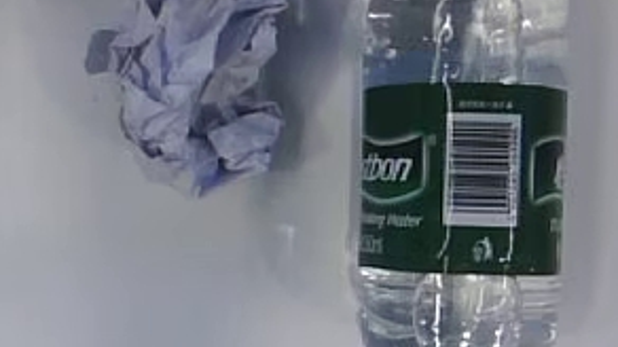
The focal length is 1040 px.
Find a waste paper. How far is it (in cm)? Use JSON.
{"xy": [195, 56], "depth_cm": 28.8}
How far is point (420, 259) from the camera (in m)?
0.292
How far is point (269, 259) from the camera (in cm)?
35.0
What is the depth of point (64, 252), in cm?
35.2
